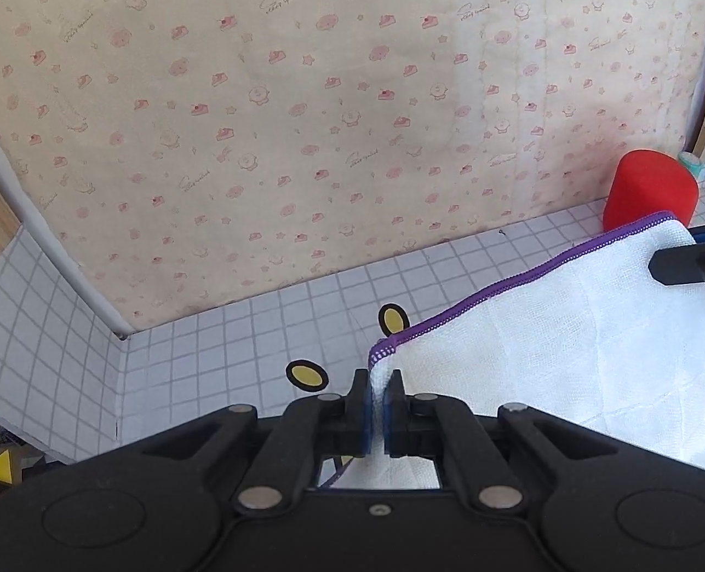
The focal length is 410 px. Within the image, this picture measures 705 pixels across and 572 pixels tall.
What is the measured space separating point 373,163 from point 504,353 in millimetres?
162

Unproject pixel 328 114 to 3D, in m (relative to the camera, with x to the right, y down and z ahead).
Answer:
(-0.015, -0.105, 0.234)

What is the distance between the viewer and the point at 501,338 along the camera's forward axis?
0.171 metres

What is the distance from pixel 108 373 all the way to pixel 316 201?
0.717ft

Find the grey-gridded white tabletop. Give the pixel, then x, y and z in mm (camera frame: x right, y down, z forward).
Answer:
[251, 340], at (-78, 42, 306)

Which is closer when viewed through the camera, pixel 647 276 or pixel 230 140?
pixel 647 276

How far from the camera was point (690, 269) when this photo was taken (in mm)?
130

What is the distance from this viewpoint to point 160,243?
10.71 inches

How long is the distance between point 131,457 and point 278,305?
0.260m

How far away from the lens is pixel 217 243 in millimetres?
286

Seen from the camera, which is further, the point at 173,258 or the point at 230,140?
the point at 173,258

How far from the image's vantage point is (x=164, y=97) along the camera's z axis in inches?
7.61

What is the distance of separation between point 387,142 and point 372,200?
5.0cm

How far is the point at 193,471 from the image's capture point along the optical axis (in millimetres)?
65

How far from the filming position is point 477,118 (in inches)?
10.05

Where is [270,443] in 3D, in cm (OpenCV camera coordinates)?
(-1.7, 3.2, 7.7)

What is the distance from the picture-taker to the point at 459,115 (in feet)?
0.825

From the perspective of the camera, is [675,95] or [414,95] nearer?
[414,95]
